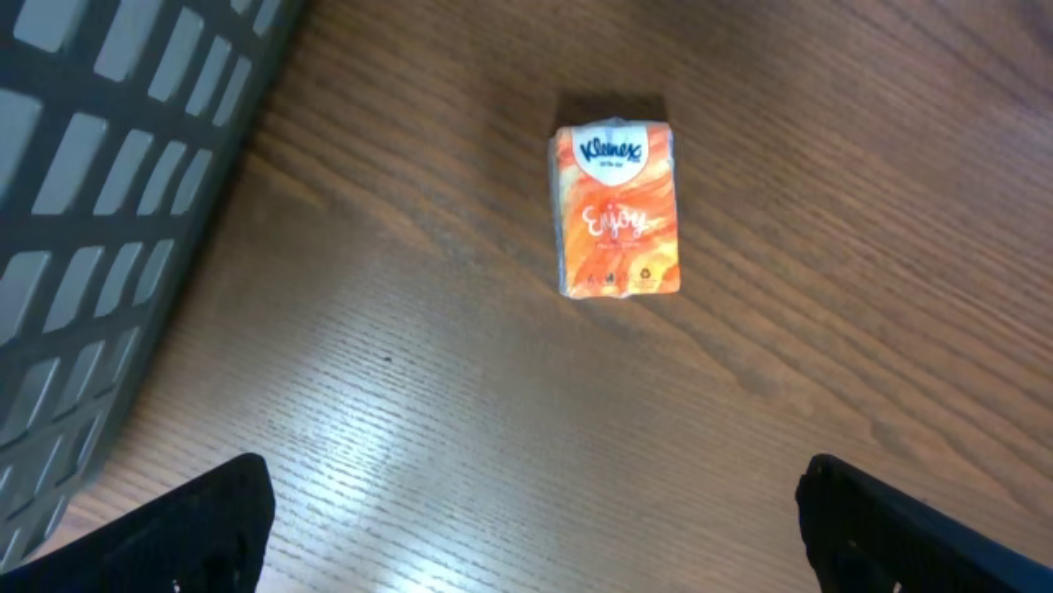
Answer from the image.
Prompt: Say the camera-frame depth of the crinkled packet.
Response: Roughly 231 millimeters.

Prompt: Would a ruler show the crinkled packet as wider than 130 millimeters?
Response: no

